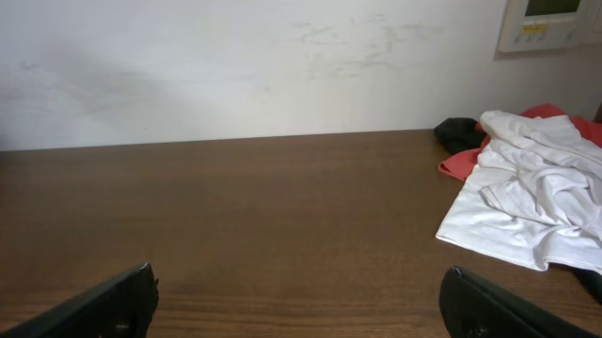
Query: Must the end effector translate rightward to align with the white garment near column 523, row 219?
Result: Yes.
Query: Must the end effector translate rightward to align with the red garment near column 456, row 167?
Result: Yes.
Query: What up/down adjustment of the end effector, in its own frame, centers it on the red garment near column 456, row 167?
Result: In the end effector's frame, the vertical correction needed to align with the red garment near column 456, row 167 is 119 millimetres down.
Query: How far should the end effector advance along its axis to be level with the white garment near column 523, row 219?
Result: 221 millimetres from the fingertips.
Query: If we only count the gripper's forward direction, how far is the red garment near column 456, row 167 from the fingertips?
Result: 347 millimetres more.
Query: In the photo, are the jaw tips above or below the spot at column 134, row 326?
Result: In the photo, the jaw tips are above the spot at column 134, row 326.
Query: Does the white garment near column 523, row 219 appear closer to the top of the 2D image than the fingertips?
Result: Yes.
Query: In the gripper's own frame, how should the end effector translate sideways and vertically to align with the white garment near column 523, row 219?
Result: Move the gripper 257 millimetres right and 126 millimetres down.
